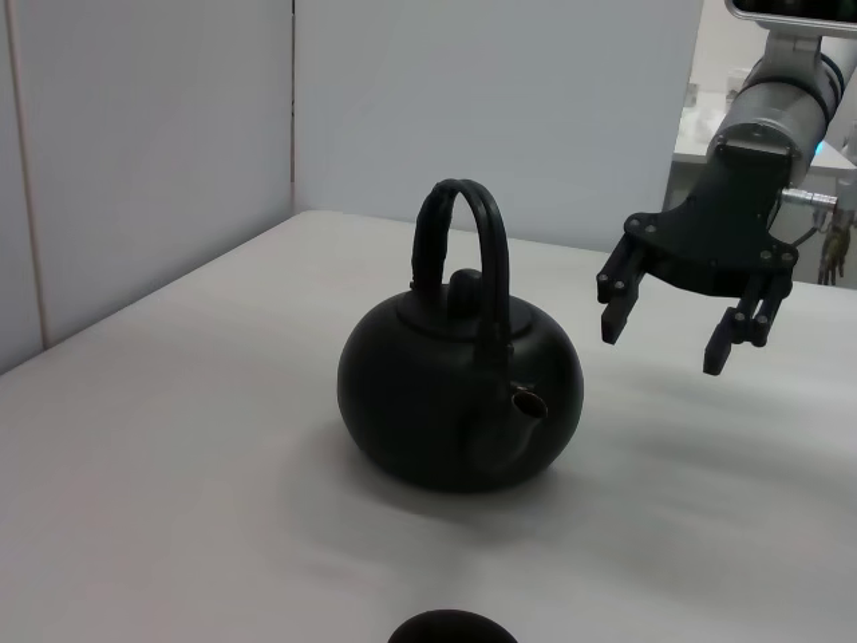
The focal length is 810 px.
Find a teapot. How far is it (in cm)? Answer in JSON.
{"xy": [459, 381], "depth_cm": 38.7}
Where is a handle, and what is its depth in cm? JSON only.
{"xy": [435, 215], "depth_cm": 43.7}
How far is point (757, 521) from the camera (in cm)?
42.9
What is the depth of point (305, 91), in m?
0.861
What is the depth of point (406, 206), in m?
0.889
